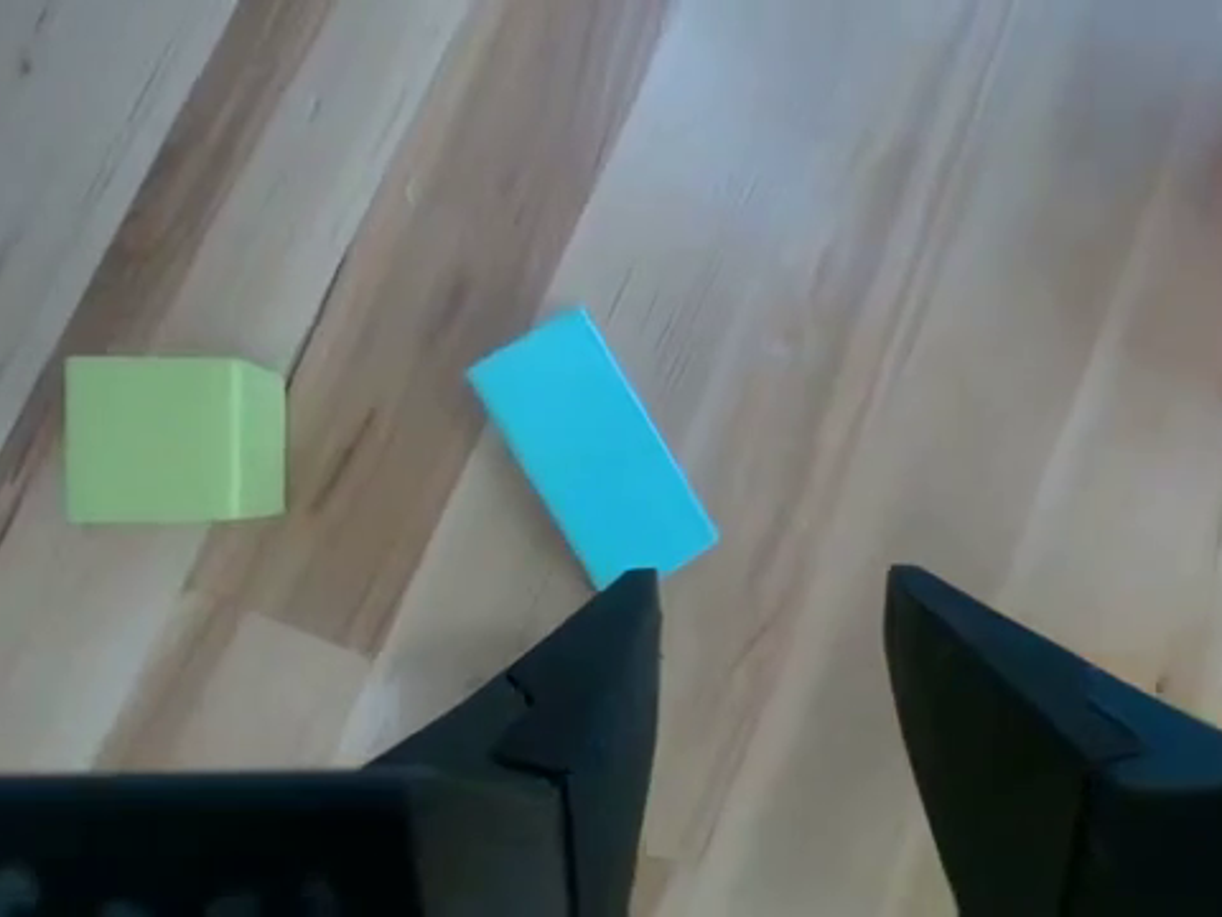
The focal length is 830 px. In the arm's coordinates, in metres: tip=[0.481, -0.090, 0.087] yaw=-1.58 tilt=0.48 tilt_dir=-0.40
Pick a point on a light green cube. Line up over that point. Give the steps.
Light green cube: pixel (174, 441)
Going straight down, the gripper lands at: (675, 570)
Offset right in the image ≈ -0.098 m
Offset up in the image ≈ 0.026 m
Image right, in the arm's axes = (cos(yaw), sin(yaw)) = (cos(-1.58), sin(-1.58)) = (-0.009, -1.000)
Image up, in the arm's axes = (-sin(yaw), cos(yaw)) = (1.000, -0.009)
Move = offset right × image right + offset up × image up = -0.098 × (-0.009, -1.000) + 0.026 × (1.000, -0.009) = (0.027, 0.098) m
Goal = tip + move = (0.481, -0.090) + (0.027, 0.098) = (0.508, 0.008) m
Length of the move = √(0.027² + 0.098²) = 0.102 m
Already lined up (within 0.02 m)? 0.102 ≥ 0.02, so no
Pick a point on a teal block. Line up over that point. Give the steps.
Teal block: pixel (591, 477)
Going straight down, the gripper lands at: (675, 570)
Offset right in the image ≈ -0.021 m
Offset up in the image ≈ 0.021 m
Image right, in the arm's axes = (cos(yaw), sin(yaw)) = (cos(-1.58), sin(-1.58)) = (-0.009, -1.000)
Image up, in the arm's axes = (-sin(yaw), cos(yaw)) = (1.000, -0.009)
Move = offset right × image right + offset up × image up = -0.021 × (-0.009, -1.000) + 0.021 × (1.000, -0.009) = (0.021, 0.021) m
Goal = tip + move = (0.481, -0.090) + (0.021, 0.021) = (0.502, -0.069) m
Length of the move = √(0.021² + 0.021²) = 0.030 m
Already lined up (within 0.02 m)? 0.030 ≥ 0.02, so no
